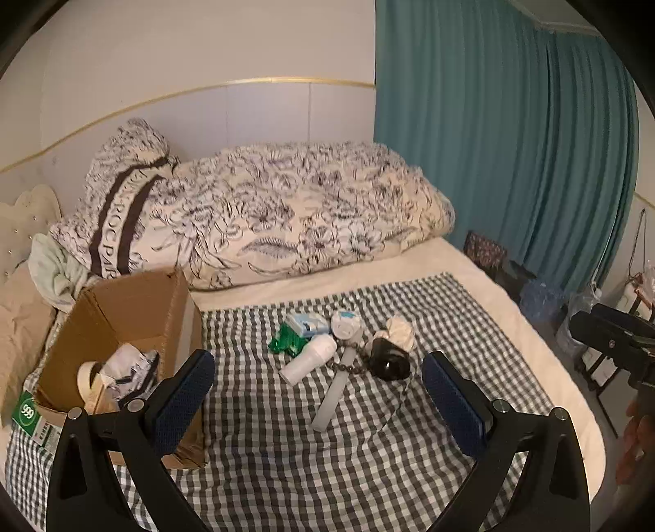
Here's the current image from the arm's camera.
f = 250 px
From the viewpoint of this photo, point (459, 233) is 166 cm away.
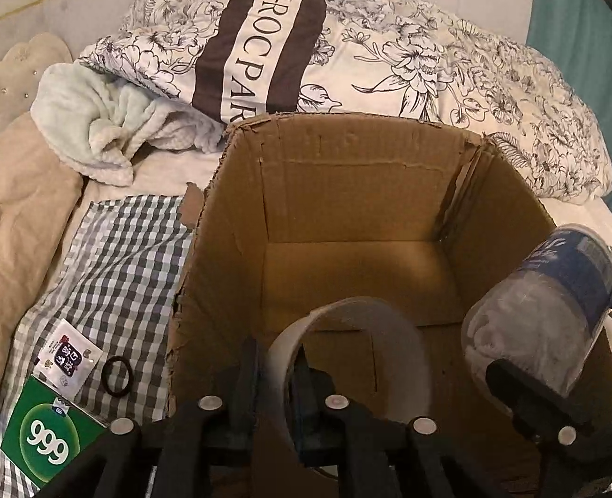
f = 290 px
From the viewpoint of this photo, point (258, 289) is 25 cm away.
